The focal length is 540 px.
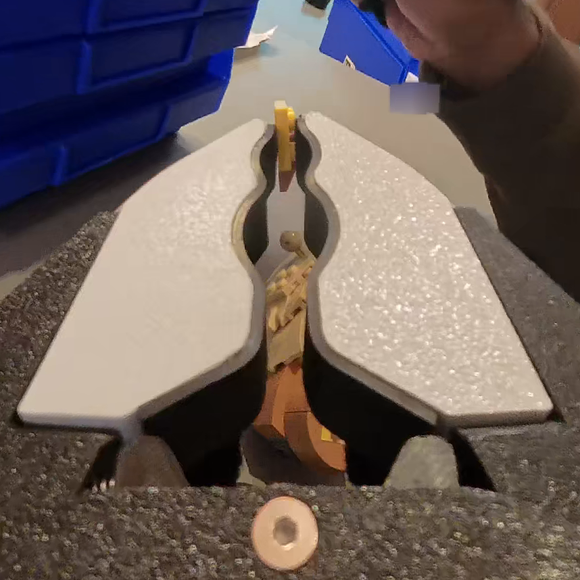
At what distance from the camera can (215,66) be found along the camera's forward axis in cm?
32.4

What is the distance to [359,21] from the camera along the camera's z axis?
2.239 ft

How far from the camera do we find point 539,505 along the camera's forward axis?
2.45 inches

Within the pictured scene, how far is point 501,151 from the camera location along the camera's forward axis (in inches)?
12.28

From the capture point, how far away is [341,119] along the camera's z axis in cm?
47.7

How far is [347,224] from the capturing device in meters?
0.092

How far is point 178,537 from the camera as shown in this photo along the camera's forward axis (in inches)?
2.21

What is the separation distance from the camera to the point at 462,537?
0.056 m
